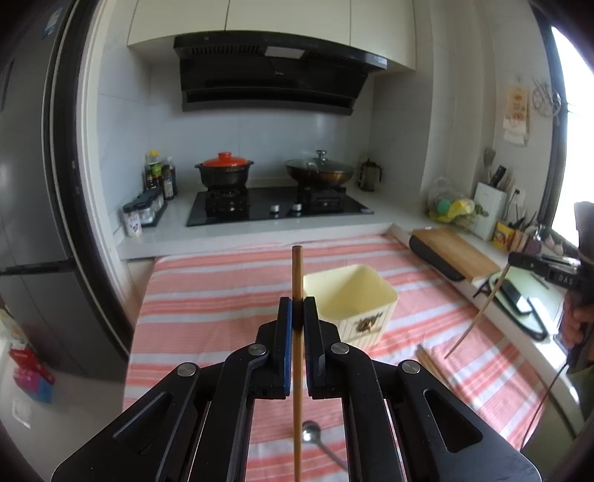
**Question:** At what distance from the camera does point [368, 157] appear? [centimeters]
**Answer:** around 131 cm

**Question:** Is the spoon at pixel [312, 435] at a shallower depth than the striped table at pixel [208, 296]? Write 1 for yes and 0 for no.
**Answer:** 1

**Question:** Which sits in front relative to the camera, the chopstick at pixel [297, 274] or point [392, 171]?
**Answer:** the chopstick at pixel [297, 274]

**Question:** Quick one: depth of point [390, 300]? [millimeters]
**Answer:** around 407 mm

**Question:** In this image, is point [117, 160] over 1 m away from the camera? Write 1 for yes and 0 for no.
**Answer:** 0

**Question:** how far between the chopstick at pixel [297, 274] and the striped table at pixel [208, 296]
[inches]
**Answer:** around 18 in

